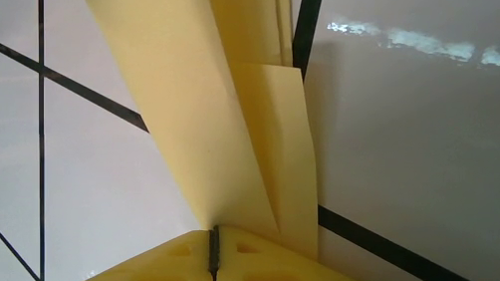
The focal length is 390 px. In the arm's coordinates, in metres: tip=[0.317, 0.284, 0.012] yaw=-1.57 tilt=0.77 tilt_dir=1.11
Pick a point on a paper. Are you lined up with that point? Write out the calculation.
Paper: pixel (188, 43)
Where the gripper would land, going straight down: (225, 245)
Gap right in the picture ~ -0.004 m
Gap up in the picture ~ 0.049 m
Picture right, in the arm's axes = (cos(yaw), sin(yaw)) = (cos(-1.57), sin(-1.57)) = (0.001, -1.000)
Picture up, in the arm's axes = (-sin(yaw), cos(yaw)) = (1.000, 0.001)
Move = gap right * picture right + gap up * picture up = -0.004 * (0.001, -1.000) + 0.049 * (1.000, 0.001) = (0.049, 0.004) m
New position = tip + move = (0.317, 0.284) + (0.049, 0.004) = (0.366, 0.288) m
Distance to move = sqrt(0.049**2 + 0.004**2) = 0.049 m
Lined up (within 0.02 m)? 0.049 >= 0.02, so no
